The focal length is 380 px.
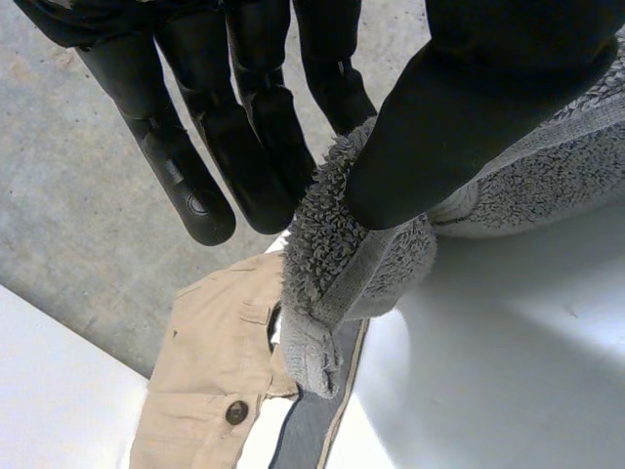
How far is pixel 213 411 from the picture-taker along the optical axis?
29.6cm

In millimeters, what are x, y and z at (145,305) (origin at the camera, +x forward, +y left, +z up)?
(641, 283, -113)

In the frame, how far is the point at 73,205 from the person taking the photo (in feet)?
1.918

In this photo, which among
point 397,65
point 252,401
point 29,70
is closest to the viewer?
point 252,401

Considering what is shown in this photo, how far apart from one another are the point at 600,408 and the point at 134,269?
2.060ft

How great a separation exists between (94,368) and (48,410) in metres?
0.101

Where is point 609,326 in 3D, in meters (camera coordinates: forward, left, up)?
(0.156, -0.122, -0.037)

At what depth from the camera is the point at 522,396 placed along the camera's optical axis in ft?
0.534

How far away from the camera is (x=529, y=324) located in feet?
0.598

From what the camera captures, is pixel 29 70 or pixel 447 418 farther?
pixel 29 70

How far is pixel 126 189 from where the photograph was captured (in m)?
0.598

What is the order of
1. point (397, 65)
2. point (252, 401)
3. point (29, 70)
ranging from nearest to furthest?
point (252, 401)
point (29, 70)
point (397, 65)

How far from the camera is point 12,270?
582mm

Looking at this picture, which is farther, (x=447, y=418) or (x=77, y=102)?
(x=77, y=102)

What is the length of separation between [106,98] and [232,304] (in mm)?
411

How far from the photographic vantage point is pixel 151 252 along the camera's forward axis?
62.6 centimetres

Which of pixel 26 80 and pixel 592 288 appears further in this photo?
pixel 26 80

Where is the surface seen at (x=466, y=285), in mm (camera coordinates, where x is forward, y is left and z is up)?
(229, -91, -29)

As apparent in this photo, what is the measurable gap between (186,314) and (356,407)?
30.0cm

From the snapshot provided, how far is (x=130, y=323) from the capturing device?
2.102 feet

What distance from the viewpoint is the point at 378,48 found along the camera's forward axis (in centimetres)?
64.6

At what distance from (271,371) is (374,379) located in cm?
8.7

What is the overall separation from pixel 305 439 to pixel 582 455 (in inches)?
5.76
